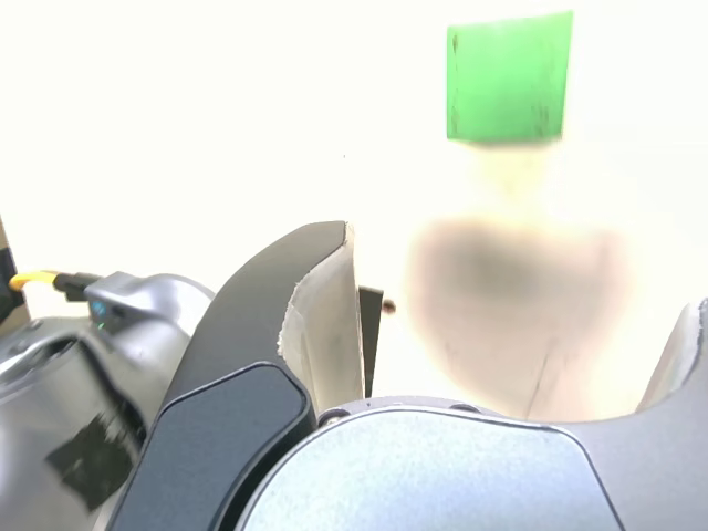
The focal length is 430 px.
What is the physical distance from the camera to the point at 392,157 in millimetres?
210

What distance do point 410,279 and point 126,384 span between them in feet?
0.530

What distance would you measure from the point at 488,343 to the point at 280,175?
0.145m

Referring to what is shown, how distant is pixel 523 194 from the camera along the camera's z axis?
19.7 cm

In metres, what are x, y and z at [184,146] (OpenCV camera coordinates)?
(-0.095, -0.068, 0.246)

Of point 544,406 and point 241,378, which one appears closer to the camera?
point 241,378

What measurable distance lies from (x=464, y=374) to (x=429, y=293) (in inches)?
2.13

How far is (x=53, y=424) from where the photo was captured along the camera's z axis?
0.643 ft

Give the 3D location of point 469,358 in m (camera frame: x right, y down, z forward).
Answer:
(0.067, 0.052, 0.242)

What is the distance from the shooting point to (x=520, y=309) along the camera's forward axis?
0.220m

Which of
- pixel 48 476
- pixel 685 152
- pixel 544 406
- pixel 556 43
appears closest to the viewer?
pixel 556 43

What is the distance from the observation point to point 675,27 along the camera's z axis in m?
0.157

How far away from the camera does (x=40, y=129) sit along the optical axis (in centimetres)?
27.7

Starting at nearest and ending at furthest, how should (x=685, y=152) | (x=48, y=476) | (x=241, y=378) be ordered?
(x=241, y=378) → (x=685, y=152) → (x=48, y=476)

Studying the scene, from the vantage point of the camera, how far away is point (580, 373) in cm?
22.4

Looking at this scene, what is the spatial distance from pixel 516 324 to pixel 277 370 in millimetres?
182

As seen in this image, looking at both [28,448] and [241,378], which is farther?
[28,448]

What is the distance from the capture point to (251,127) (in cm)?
22.8

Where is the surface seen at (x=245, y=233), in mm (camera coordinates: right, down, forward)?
(-63, -19, 257)

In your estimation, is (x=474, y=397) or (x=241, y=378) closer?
(x=241, y=378)

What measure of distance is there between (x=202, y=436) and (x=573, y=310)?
7.80 inches

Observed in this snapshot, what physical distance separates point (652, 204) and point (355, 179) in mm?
133

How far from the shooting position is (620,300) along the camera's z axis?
20.2 centimetres
